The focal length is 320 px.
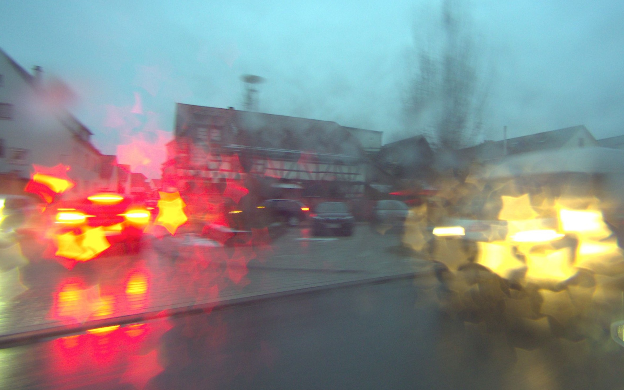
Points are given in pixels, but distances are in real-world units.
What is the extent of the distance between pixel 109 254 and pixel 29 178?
859 inches

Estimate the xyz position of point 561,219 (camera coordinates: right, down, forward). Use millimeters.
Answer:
(3683, 342, 4733)

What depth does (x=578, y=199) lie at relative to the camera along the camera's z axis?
484cm

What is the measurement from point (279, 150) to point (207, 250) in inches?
899

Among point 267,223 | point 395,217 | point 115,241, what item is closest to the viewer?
point 115,241

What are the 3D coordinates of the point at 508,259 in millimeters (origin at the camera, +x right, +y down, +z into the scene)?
(3082, 977, 5021)

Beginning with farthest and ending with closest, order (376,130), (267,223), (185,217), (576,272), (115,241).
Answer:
(376,130) → (185,217) → (267,223) → (115,241) → (576,272)

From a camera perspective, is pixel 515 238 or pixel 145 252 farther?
pixel 145 252

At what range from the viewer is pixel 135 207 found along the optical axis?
325 inches

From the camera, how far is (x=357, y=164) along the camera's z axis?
1341 inches

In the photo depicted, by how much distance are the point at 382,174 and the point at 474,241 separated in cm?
2992

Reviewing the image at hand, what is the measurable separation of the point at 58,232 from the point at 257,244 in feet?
16.0

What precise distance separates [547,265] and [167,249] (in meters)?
8.27

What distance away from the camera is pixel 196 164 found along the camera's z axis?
11.9 m

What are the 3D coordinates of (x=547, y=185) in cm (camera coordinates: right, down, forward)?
(433, -17, 589)

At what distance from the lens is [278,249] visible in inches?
339

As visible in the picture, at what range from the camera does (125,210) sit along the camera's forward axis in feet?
27.1

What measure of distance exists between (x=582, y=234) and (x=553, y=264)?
25.9 inches

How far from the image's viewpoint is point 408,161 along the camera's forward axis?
998 centimetres

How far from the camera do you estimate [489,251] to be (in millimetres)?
5300

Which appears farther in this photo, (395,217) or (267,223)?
(395,217)

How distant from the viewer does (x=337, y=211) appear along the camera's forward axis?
13.0 meters

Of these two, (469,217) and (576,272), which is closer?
(576,272)
